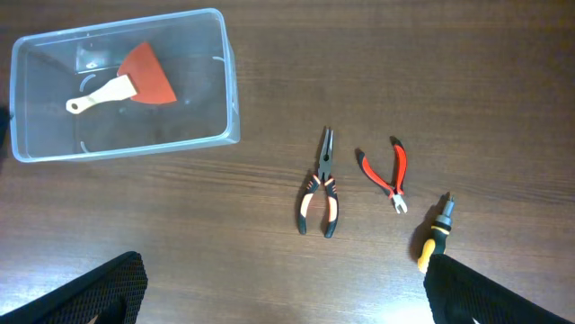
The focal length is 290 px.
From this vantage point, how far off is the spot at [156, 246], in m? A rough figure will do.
About 0.47 metres.
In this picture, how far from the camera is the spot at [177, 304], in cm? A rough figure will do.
Roughly 46 centimetres from the viewpoint.
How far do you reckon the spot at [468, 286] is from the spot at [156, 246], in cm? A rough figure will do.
About 49 centimetres, straight-line.
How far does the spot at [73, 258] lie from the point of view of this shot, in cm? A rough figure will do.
Roughly 48 centimetres.
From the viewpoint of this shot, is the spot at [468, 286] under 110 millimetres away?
Yes.
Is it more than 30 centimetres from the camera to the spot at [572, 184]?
Yes.
